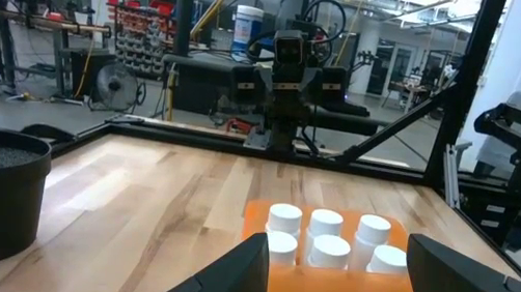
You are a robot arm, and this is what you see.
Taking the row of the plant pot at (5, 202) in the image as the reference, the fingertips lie below it.
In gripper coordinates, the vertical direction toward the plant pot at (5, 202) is down.
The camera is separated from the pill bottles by 38.0 cm.
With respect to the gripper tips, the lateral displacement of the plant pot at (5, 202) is 28.5 cm left.
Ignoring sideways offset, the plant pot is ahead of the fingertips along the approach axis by 18.1 cm.
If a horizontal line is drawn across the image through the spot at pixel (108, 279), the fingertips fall above it.
